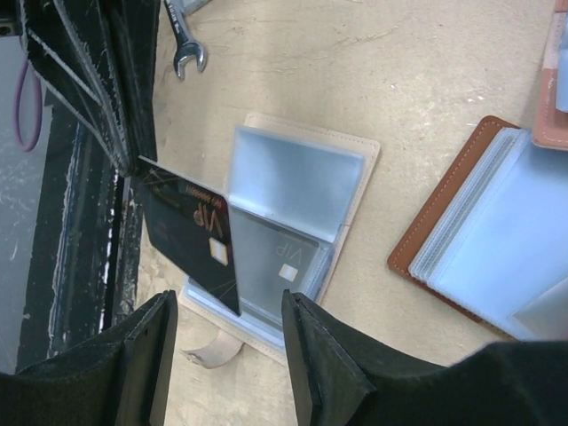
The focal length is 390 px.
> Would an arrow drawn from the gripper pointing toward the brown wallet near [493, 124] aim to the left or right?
Right.
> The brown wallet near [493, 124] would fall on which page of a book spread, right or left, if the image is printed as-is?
Right.
